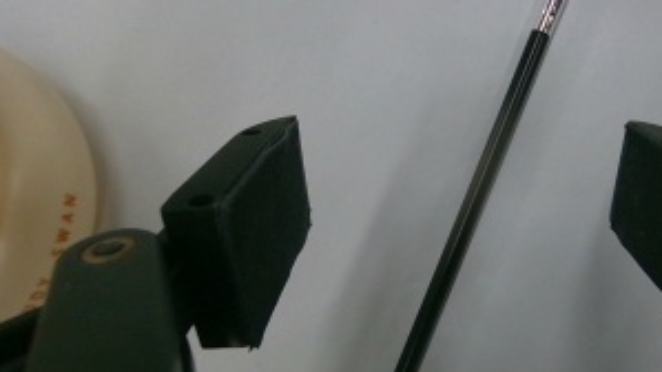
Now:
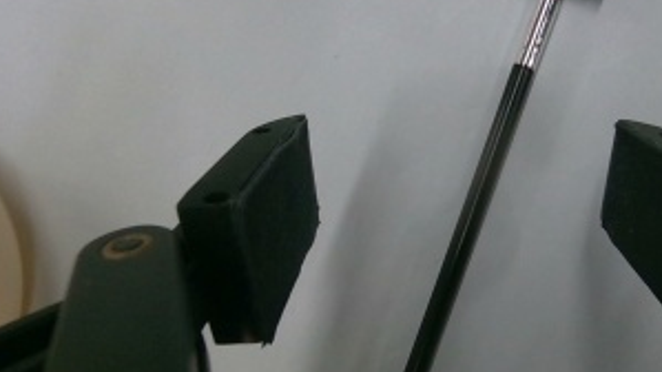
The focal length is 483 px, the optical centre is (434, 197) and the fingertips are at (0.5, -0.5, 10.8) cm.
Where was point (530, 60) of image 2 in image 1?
[546, 27]
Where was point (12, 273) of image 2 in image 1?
[88, 193]
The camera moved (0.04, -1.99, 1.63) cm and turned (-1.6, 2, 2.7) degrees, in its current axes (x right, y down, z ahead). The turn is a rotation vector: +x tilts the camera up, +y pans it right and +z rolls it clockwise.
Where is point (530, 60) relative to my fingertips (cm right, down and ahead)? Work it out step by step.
In image 1: (546, 27)
Lens distortion: small
Corrected for the turn = (546, 27) rotated by (1.6, -2, -2.7) degrees = (521, 8)
Disparity in y = 8 − 60 = -52 px
Pixels from centre = 8 − 197 = -189 px
Depth = (focal length × move down − pixels from centre × move ahead) ÷ disparity = (483 × (-1.99) − (-189) × 1.63) ÷ (-52) = (-961.17 − (-308.07)) ÷ (-52) = -653.1 ÷ (-52) = 12.6 cm
Right of the camera = (x − centre x) × depth ÷ focal length = (530 − 434) × 12.6 ÷ 483 = 2.5 cm
Down from the camera = (y − centre y) × depth ÷ focal length = (60 − 197) × 12.6 ÷ 483 = -3.6 cm
Offset = (right, down, depth) − fingertips = (2.5, -3.6, 12.6) − (0.5, -0.5, 10.8) = (2.0, -3.1, 1.8) cm
Between the fingers? no
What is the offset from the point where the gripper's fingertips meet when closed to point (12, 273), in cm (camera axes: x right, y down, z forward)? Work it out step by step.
In image 1: (88, 193)
Lens distortion: small
Corrected for the turn = (88, 193) rotated by (1.6, -2, -2.7) degrees = (62, 196)
Disparity in y = 196 − 273 = -77 px
Pixels from centre = 196 − 197 = -1 px
Depth = (focal length × move down − pixels from centre × move ahead) ÷ disparity = (483 × (-1.99) − (-1) × 1.63) ÷ (-77) = (-961.17 − (-1.63)) ÷ (-77) = -959.54 ÷ (-77) = 12.5 cm
Right of the camera ≈ -11.1 cm
Down from the camera ≈ 2.0 cm
Offset = (right, down, depth) − fingertips = (-11.1, 2.0, 12.5) − (0.5, -0.5, 10.8) = (-11.6, 2.5, 1.7) cm
Between the fingers? no
